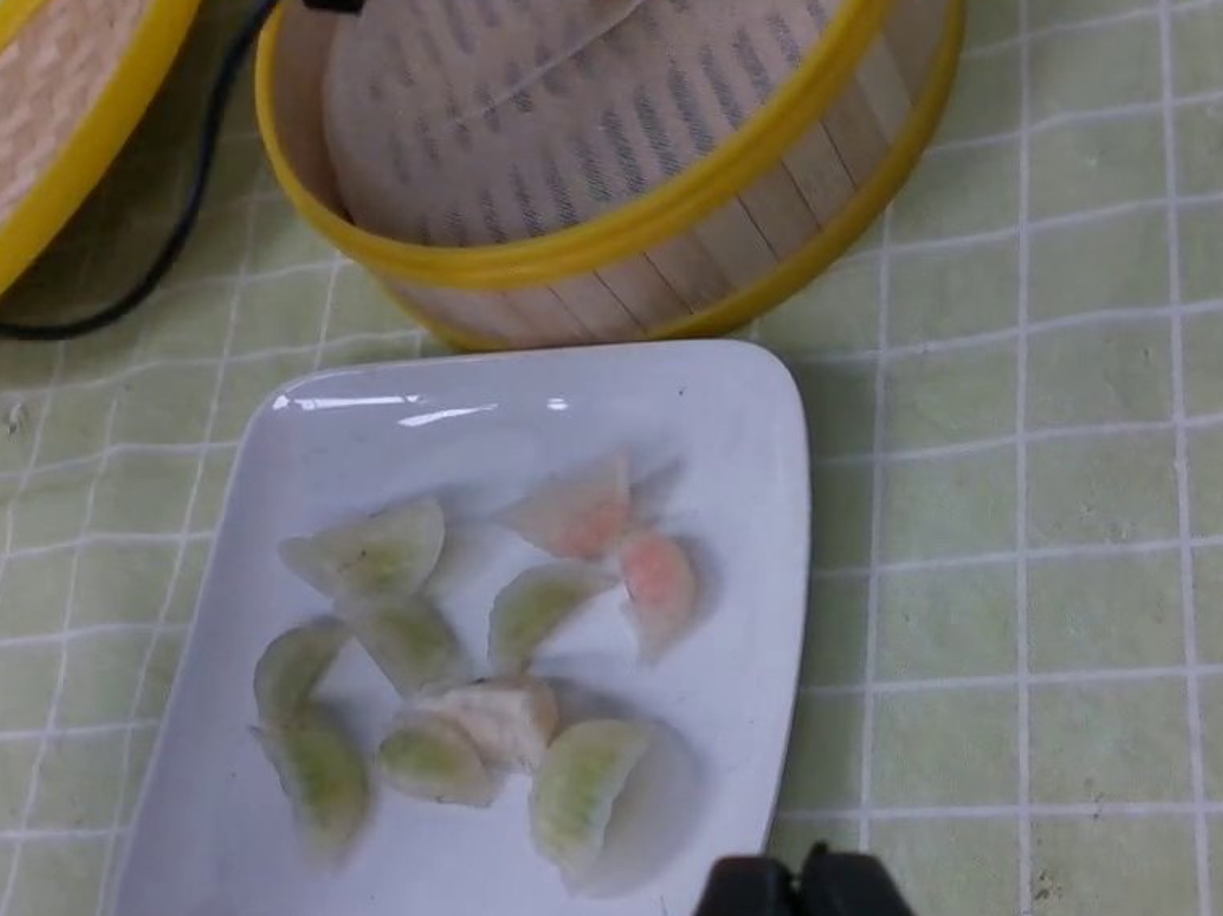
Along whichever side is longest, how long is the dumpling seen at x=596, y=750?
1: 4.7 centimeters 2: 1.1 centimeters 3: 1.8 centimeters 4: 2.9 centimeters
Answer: 1
